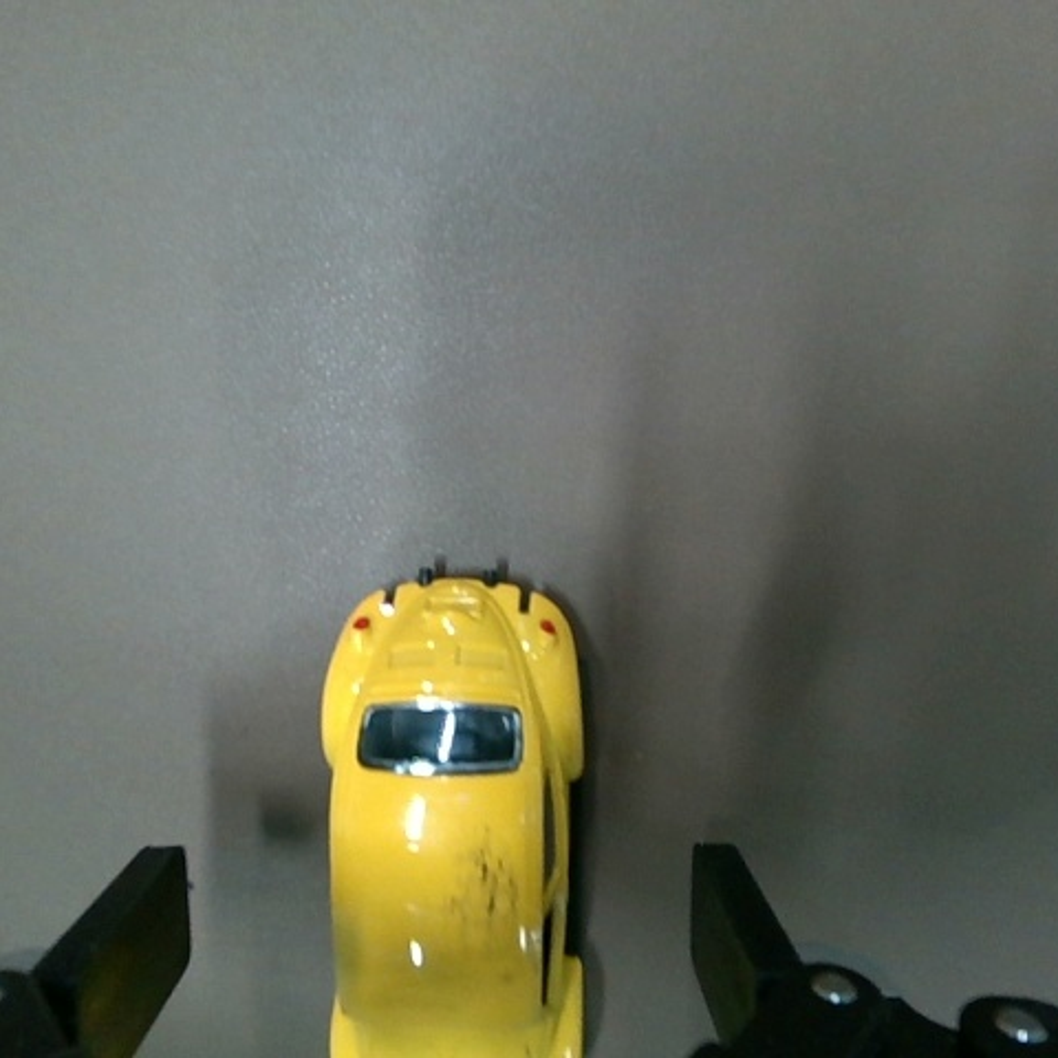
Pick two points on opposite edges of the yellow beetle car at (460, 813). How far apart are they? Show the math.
Real size ~ 3.9 cm
Opposite edges: (331, 813), (567, 813)
Apparent size = 567 - 331 = 236 px
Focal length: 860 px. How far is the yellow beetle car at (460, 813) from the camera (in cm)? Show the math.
Depth = focal length * real size / apparent size = 860 * 3.9 / 236 = 14.2 cm
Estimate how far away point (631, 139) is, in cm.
14.6
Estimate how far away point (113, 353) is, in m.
0.160
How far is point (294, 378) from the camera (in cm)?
15.7
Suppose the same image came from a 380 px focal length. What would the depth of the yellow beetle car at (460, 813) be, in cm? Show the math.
Depth = focal length * real size / apparent size = 380 * 3.9 / 236 = 6.3 cm
